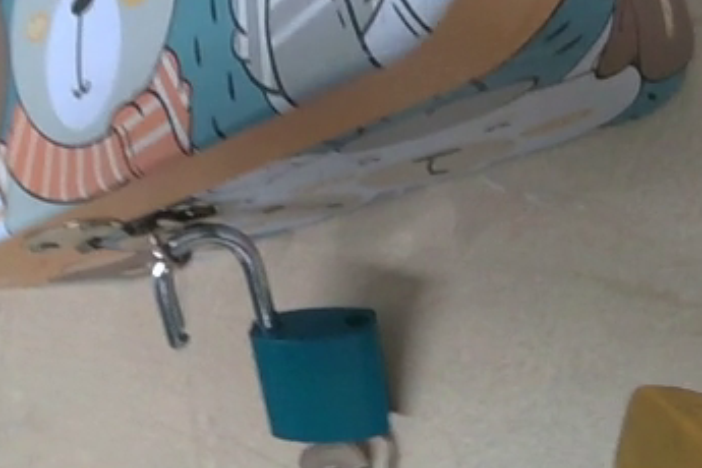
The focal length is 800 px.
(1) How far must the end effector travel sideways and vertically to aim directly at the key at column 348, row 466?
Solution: right 0.010 metres, down 0.062 metres
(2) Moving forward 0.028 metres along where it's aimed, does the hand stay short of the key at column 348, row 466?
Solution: yes
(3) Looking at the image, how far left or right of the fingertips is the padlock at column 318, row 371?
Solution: right 0.003 metres
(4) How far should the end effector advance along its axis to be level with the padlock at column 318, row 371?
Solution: 0.045 metres
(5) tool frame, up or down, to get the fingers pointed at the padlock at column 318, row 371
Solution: down
